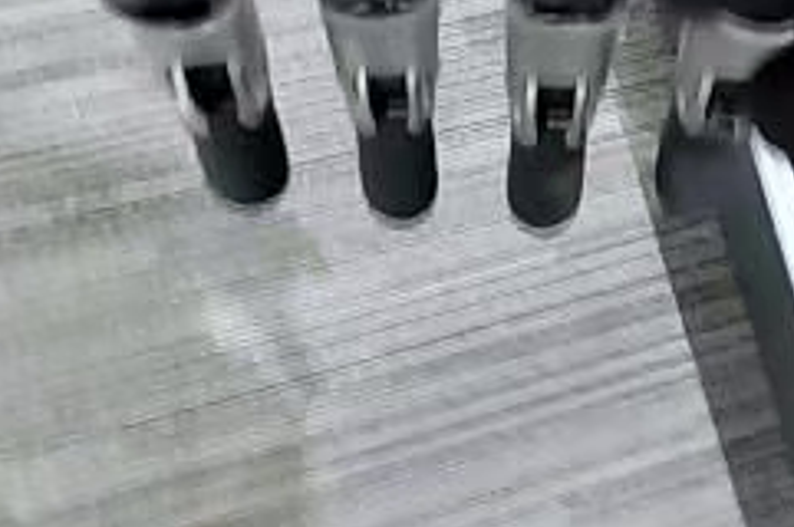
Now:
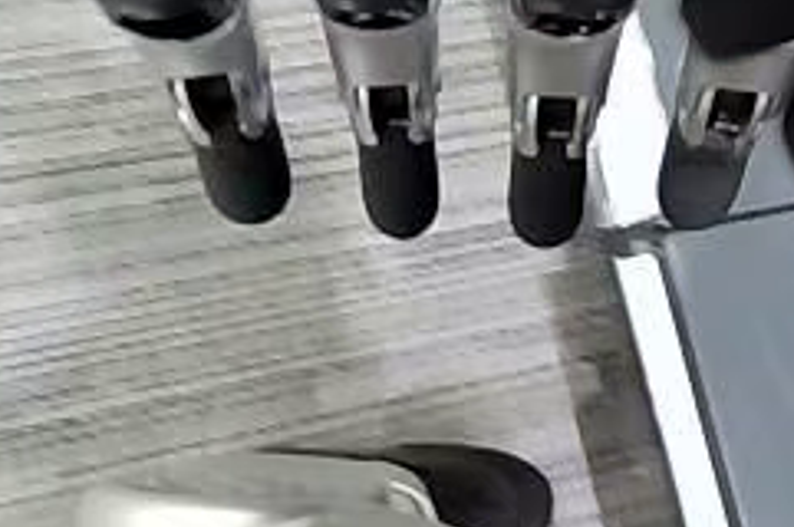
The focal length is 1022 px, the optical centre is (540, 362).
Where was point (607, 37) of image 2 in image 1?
on the gripper
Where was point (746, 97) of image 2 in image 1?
on the gripper
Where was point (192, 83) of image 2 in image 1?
on the gripper
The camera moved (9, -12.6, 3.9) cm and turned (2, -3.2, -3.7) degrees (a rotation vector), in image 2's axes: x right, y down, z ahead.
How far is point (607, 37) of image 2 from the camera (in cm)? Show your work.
Same point in image 1: it moves with the camera, so can't triangulate
Depth by eye ≈ 14.9 cm
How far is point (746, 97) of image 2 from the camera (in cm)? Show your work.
Same point in image 1: it moves with the camera, so can't triangulate
Depth by eye ≈ 13.6 cm
